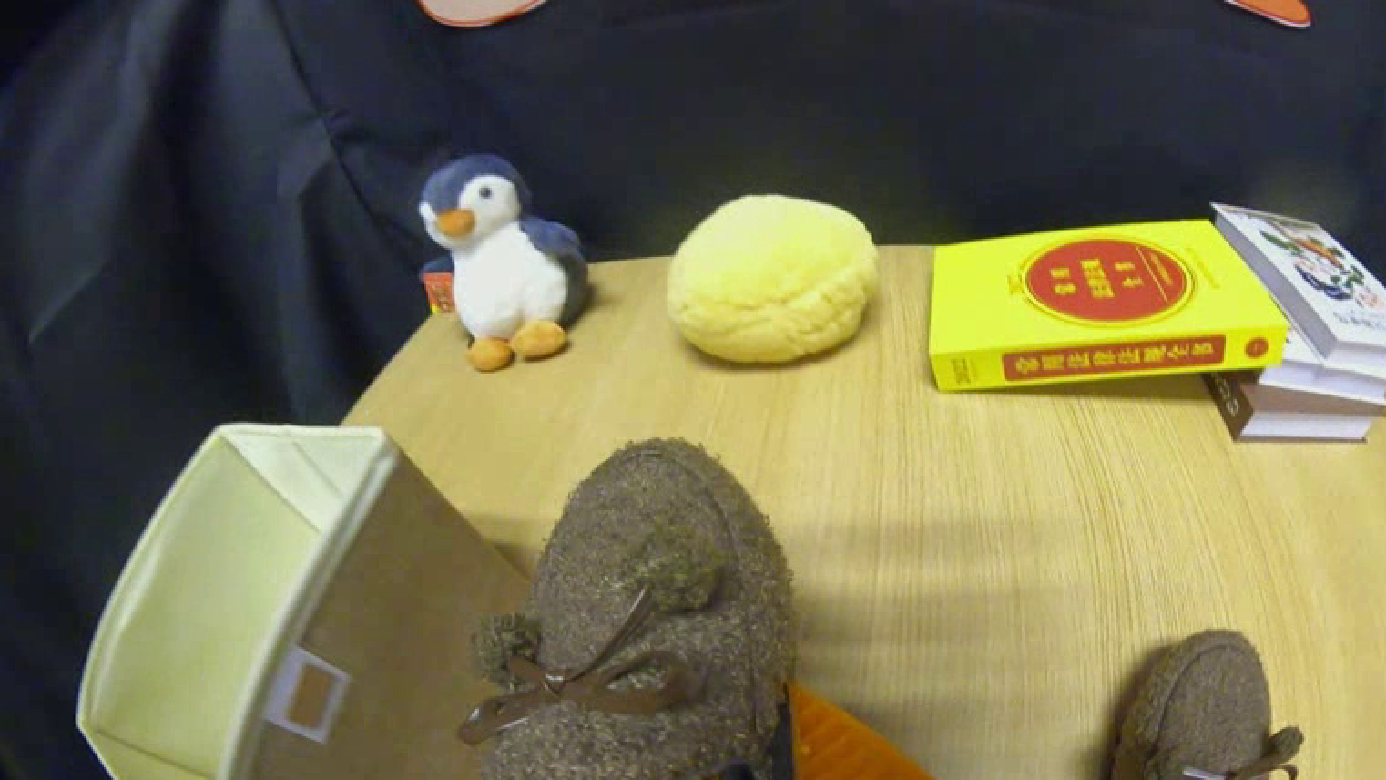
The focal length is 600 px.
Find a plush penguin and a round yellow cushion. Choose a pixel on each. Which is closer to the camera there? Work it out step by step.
Plush penguin: at (498, 259), depth ≈ 50.1 cm
Round yellow cushion: at (771, 279), depth ≈ 42.0 cm
Compare the depths: 42.0 < 50.1
Answer: round yellow cushion
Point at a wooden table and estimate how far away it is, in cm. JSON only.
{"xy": [1035, 551], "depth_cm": 32.6}
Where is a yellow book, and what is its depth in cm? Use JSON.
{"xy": [1099, 305], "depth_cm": 37.8}
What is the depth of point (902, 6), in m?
0.421
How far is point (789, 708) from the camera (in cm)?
12.0
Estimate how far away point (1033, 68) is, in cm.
43.5
